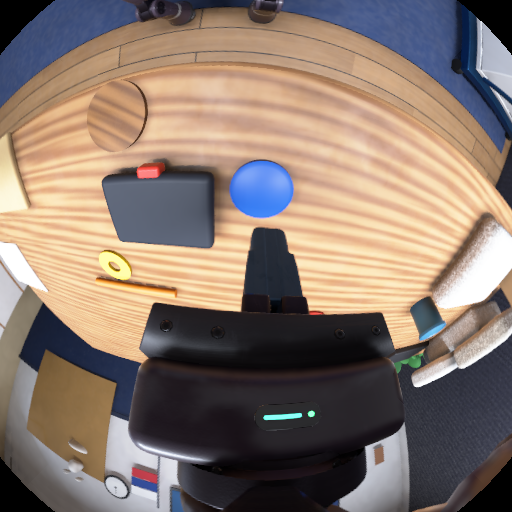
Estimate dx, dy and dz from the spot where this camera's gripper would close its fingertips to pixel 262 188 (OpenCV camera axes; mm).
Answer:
(1, -64, 57)

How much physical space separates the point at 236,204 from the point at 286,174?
6.1 cm

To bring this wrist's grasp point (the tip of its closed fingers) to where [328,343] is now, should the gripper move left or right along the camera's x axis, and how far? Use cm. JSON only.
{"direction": "right", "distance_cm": 1.9}

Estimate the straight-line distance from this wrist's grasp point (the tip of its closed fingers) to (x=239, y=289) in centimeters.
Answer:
19.7

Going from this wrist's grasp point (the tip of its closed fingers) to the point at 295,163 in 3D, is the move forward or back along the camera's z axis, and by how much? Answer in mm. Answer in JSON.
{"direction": "forward", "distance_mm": 47}

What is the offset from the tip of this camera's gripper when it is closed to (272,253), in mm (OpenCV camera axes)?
(3, 3, -30)

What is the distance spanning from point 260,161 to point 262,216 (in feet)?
0.203

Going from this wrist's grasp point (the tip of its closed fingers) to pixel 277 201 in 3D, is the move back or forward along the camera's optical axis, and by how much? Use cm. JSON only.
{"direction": "forward", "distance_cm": 6.7}

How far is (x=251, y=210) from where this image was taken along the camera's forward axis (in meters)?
0.206

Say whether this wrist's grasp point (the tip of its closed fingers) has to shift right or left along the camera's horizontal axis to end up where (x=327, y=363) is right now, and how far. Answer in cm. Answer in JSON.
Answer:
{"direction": "right", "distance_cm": 1.8}

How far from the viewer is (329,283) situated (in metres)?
0.308

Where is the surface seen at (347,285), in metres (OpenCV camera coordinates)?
(0.159, 0.051, 0.313)

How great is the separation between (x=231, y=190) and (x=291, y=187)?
0.201 feet

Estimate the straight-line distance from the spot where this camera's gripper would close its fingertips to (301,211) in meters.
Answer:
0.108

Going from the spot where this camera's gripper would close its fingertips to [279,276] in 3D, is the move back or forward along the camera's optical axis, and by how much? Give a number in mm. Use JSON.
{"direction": "back", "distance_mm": 41}

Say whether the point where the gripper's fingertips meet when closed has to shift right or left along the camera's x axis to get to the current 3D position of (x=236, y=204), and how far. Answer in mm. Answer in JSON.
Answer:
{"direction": "left", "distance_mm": 27}

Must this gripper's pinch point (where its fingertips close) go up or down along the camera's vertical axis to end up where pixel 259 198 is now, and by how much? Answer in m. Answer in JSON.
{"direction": "up", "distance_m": 0.055}

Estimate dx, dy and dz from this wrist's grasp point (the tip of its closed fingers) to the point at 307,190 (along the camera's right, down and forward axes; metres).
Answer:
(0.050, -0.067, 0.067)

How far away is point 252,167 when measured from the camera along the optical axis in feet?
0.569

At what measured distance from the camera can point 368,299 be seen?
1.143 feet
